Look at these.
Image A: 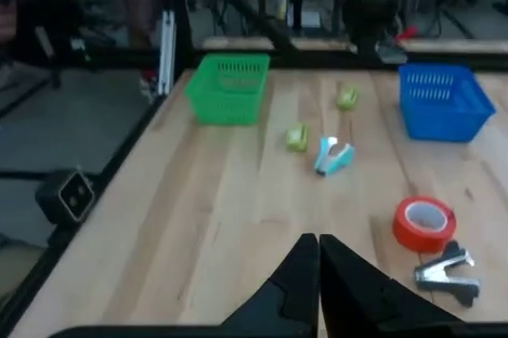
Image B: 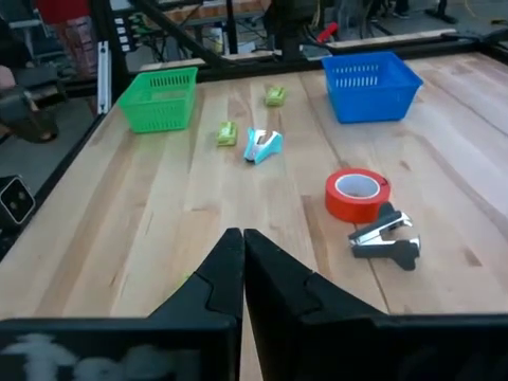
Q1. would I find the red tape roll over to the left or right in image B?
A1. right

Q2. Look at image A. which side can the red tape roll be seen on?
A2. right

